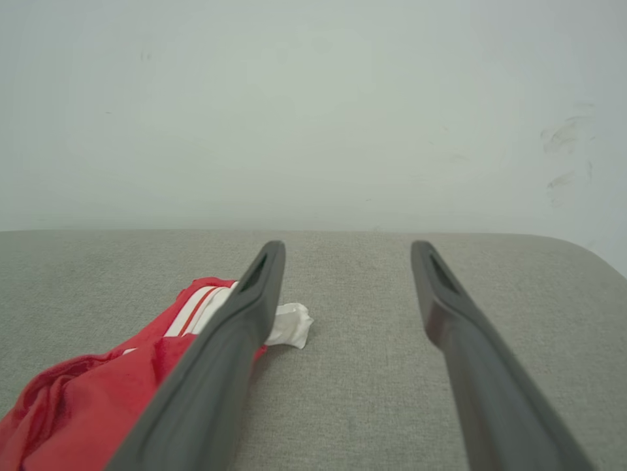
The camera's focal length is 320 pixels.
Q1. Check: the garment at column 89, row 398 nearer than 3 inches to camera?
A1. no

Q2. how far apart the surface at column 58, row 88 and the garment at column 89, row 398
A2. 26.1 inches

Q3. Kindly provide the distance between the surface at column 498, row 220 and the surface at column 78, row 212.
A3. 35.7 inches

Q4. What's the range from the camera to the surface at column 284, row 217?
A4. 26.6 inches

